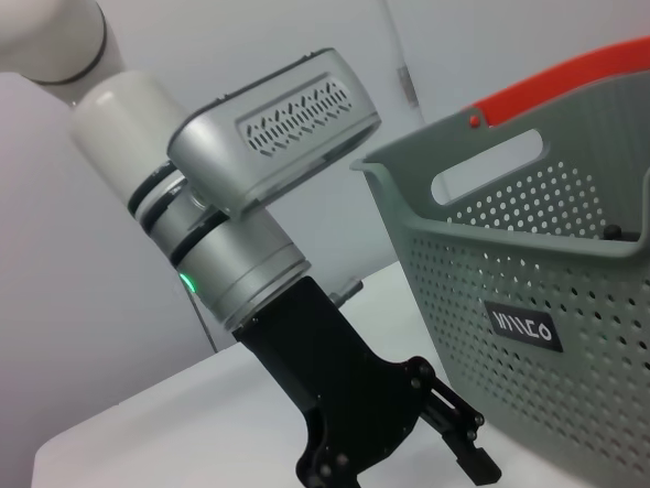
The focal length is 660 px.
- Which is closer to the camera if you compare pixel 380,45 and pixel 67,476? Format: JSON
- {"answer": "pixel 67,476"}
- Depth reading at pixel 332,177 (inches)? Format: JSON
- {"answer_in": 33.8}
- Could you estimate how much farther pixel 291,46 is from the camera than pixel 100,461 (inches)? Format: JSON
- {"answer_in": 6.8}
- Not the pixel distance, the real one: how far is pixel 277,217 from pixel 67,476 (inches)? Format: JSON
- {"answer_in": 14.8}
